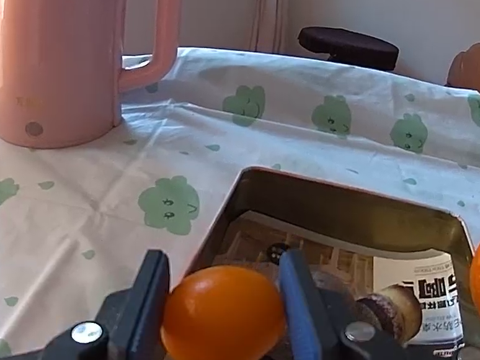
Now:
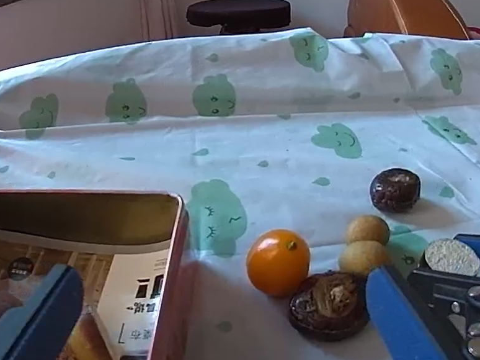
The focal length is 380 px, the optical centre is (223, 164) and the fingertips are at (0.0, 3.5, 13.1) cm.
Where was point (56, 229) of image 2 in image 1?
[313, 221]
